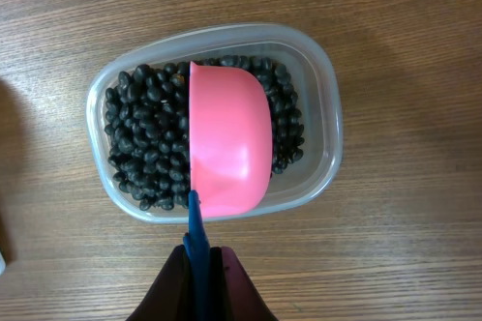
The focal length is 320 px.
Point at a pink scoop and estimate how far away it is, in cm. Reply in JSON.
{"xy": [230, 132], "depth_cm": 14.8}
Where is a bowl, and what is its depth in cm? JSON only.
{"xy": [273, 41], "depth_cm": 18.7}
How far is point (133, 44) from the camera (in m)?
0.266
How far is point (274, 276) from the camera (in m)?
0.299
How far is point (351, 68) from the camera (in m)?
0.248
